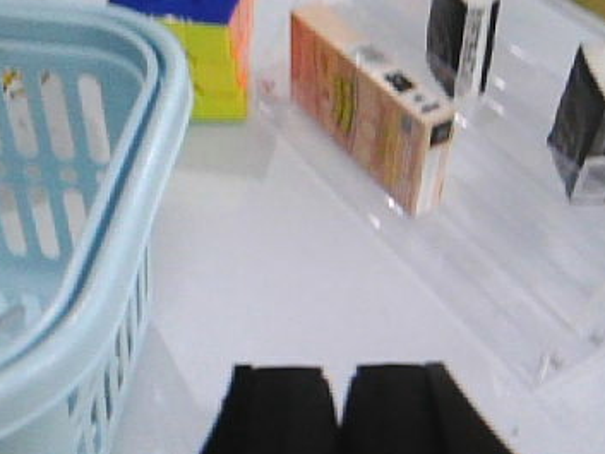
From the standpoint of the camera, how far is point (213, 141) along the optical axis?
609 mm

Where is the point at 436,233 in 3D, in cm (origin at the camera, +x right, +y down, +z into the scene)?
(8.7, 0.4, 54.9)

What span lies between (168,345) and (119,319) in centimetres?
20.3

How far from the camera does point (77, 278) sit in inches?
10.88

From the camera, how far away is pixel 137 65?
0.384 metres

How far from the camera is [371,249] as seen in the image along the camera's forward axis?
538mm

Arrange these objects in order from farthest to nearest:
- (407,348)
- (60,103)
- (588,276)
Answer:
(588,276) → (407,348) → (60,103)

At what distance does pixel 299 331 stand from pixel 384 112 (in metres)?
0.147

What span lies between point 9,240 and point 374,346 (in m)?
0.217

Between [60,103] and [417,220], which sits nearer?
[60,103]

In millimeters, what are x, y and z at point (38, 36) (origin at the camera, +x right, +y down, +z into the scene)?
(-123, -89, 396)

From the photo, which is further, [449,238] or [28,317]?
[449,238]

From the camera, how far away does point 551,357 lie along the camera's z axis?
477mm

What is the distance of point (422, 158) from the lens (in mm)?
512

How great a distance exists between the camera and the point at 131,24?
385 millimetres

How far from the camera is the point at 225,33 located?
0.559 metres

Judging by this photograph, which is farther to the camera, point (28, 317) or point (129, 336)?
point (28, 317)

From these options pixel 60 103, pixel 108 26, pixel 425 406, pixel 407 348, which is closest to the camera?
pixel 425 406

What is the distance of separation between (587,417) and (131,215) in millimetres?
286

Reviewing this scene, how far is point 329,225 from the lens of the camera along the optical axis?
0.552 m

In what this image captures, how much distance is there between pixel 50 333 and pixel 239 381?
0.541 feet

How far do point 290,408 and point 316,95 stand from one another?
0.505 metres

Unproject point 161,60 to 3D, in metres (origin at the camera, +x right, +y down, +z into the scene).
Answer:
(-0.062, -0.073, 0.372)
